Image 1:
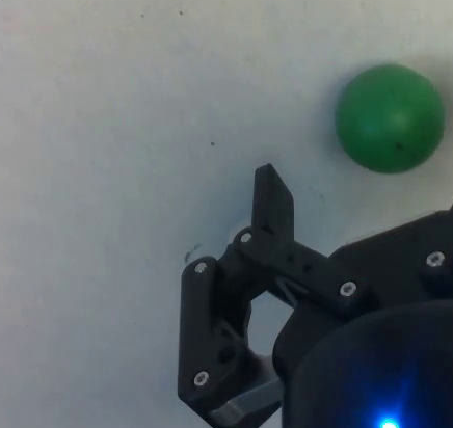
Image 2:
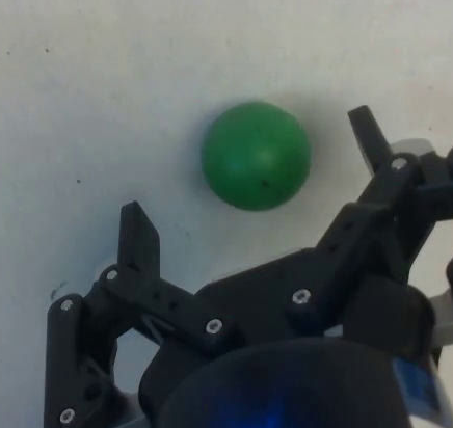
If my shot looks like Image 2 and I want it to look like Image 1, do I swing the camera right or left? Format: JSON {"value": "left"}
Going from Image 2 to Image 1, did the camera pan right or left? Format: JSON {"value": "left"}
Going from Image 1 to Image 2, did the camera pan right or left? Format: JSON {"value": "right"}
